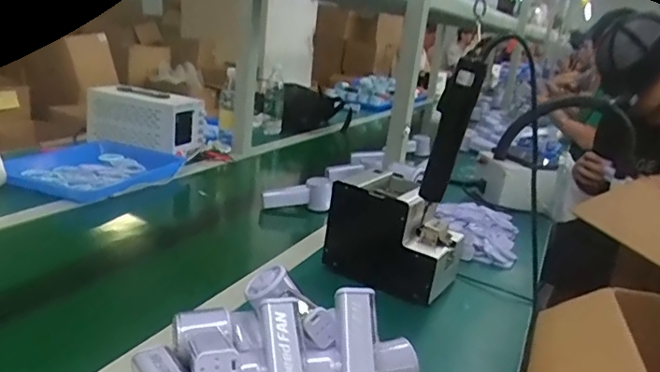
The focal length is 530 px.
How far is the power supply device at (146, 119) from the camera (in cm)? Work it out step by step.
Edge pixels: (87, 108), (202, 126)
Physical size ≈ 29.4 cm
Size in pixels = √((202 − 87)² + (126 − 108)²) = 116 px
Depth = focal length × physical size ÷ size in pixels = 530 × 29.4 ÷ 116 = 134.3 cm
